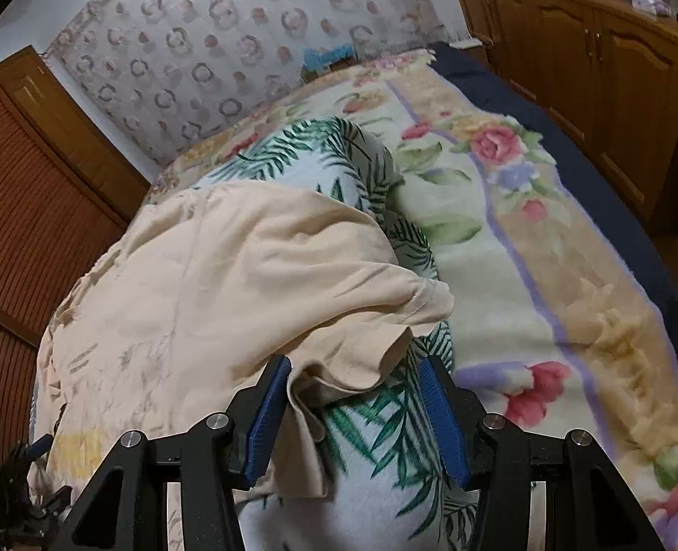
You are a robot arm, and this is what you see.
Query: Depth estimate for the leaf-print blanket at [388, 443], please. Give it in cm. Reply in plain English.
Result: The leaf-print blanket at [388, 443] sits about 12.7 cm away.
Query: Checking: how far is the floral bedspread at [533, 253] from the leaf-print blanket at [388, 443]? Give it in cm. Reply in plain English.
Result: About 42.6 cm.
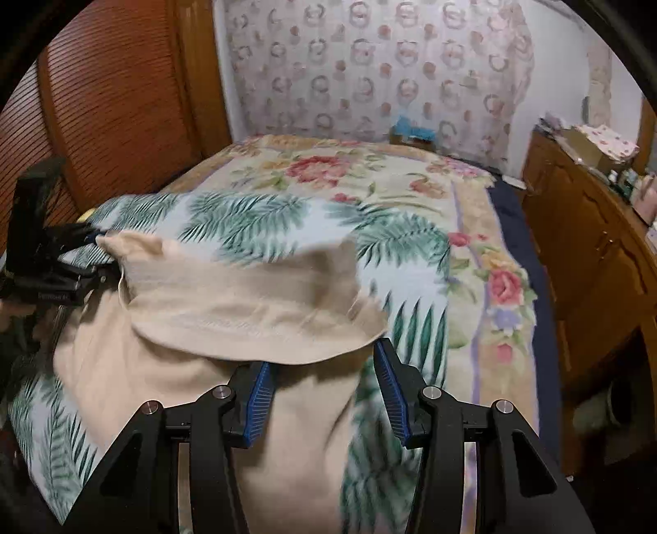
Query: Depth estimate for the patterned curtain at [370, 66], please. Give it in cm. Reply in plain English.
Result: The patterned curtain at [370, 66] sits about 130.0 cm away.
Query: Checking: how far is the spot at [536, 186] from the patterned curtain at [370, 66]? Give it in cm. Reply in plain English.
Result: About 140.2 cm.
